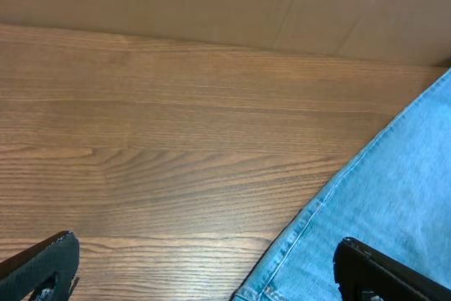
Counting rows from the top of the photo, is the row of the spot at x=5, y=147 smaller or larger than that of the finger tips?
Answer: smaller
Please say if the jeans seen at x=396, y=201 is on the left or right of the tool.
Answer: right
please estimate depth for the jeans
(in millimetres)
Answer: 412
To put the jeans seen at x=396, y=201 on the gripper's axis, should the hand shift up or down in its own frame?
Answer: down
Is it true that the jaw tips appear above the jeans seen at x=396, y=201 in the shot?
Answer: no
